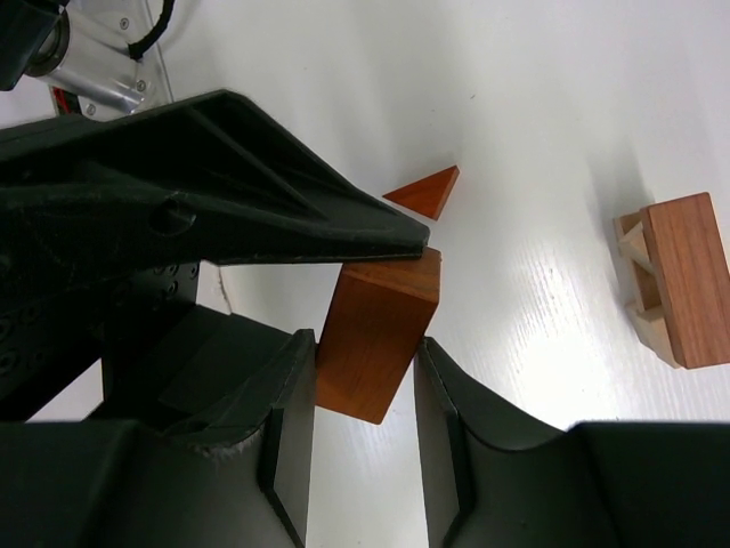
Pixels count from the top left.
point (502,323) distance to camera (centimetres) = 34
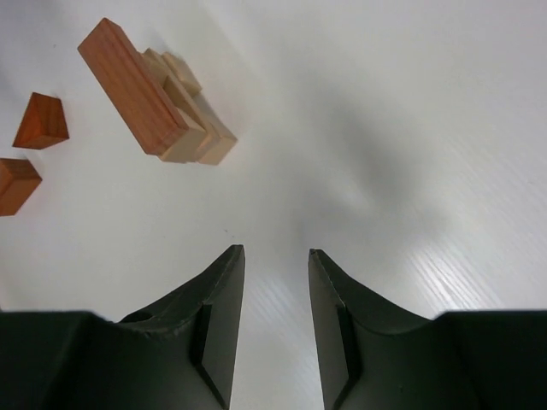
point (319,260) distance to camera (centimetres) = 13
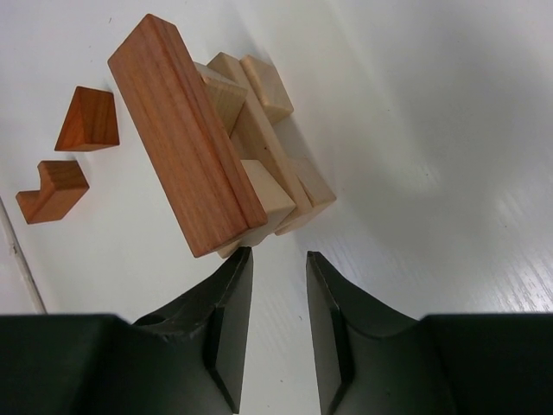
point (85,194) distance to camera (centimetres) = 30
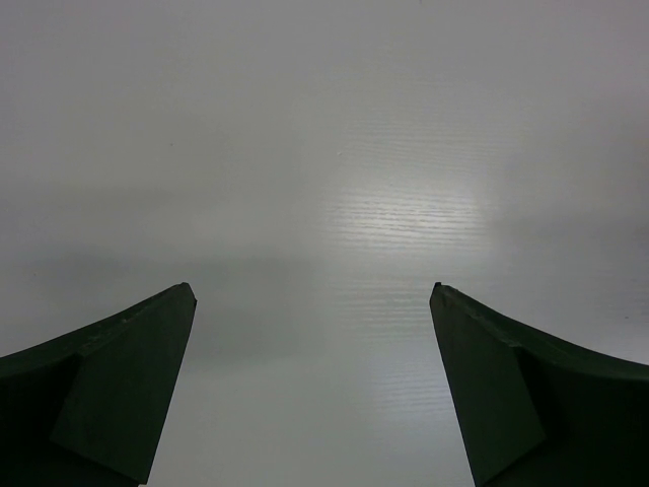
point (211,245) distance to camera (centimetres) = 28
